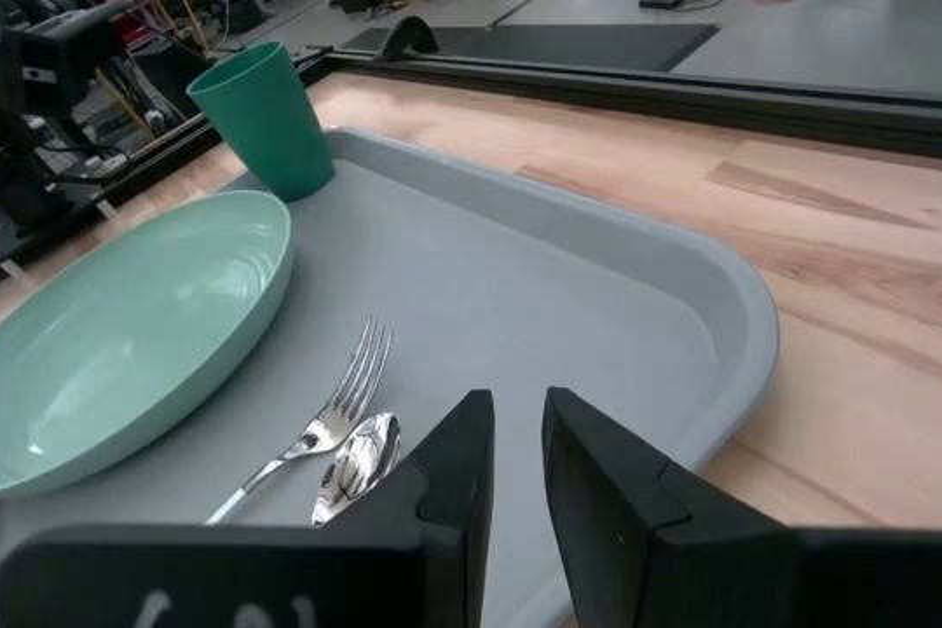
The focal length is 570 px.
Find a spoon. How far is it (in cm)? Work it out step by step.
Pixel: (365, 459)
Edges: (315, 506), (396, 425)
Apparent span = √((396 − 315)² + (506 − 425)²) = 115 px
Physical span ≈ 4.6 cm
Distance = focal length × physical span / apparent span = 570 × 4.6 / 115 = 22.8 cm
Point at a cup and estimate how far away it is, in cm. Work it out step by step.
Pixel: (250, 93)
Edges: (230, 58), (300, 198)
Apparent span = √((300 − 230)² + (198 − 58)²) = 157 px
Physical span ≈ 11.5 cm
Distance = focal length × physical span / apparent span = 570 × 11.5 / 157 = 41.8 cm
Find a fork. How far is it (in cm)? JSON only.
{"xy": [330, 426], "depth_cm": 26.4}
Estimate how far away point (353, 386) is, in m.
0.280
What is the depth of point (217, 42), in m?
5.181
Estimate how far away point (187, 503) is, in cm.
26.1
